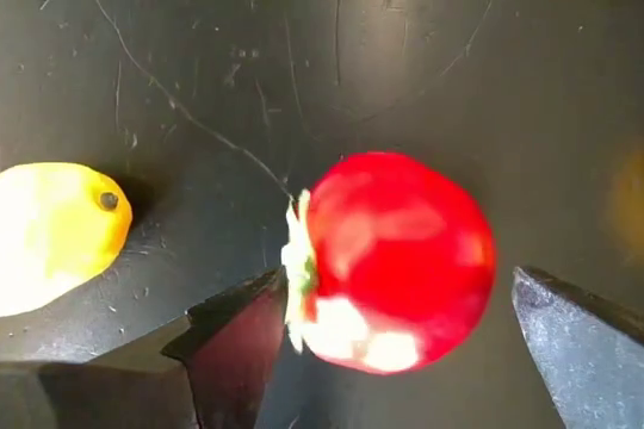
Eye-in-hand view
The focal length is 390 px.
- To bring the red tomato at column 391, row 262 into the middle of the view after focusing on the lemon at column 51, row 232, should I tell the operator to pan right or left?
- Right.
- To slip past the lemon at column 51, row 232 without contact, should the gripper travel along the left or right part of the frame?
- Right.
